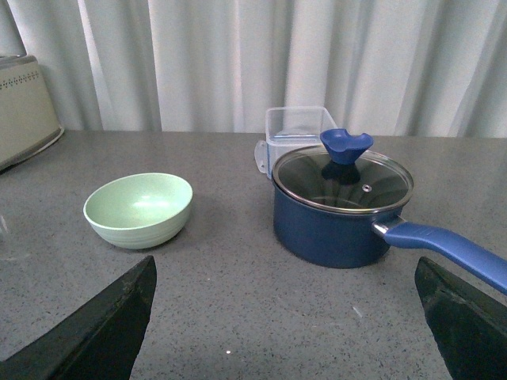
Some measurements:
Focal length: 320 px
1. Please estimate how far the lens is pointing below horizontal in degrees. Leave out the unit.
30
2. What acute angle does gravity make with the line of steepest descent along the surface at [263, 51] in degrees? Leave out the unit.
3
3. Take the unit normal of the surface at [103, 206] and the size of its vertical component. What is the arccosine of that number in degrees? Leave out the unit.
61
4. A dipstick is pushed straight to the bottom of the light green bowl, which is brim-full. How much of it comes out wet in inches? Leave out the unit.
1.7
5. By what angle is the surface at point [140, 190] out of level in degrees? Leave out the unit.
58
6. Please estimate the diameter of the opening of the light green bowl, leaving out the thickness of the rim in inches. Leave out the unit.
5.0
